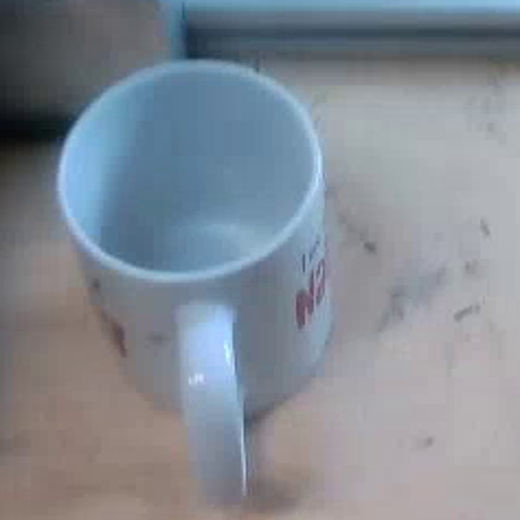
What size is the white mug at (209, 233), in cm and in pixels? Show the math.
Actual size ≈ 12.2 cm
Opposite edges: (153, 68), (269, 407)
Size in pixels = √((269 - 153)² + (407 - 68)²) = 358 px
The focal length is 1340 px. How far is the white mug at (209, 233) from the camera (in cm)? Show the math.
Distance from the camera = focal length × actual size / size in pixels = 1340 × 12.2 / 358 = 45.7 cm
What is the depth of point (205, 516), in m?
0.443
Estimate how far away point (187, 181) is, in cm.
46.3
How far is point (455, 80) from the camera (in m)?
0.550
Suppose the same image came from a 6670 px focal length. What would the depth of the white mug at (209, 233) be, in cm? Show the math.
Distance from the camera = focal length × actual size / size in pixels = 6670 × 12.2 / 358 = 227.3 cm
